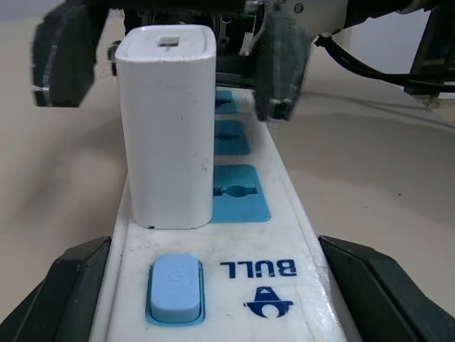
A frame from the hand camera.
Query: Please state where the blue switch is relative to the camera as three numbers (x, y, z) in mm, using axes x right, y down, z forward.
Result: (0, 15, 77)
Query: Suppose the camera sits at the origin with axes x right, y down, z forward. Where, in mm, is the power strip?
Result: (17, 12, 84)
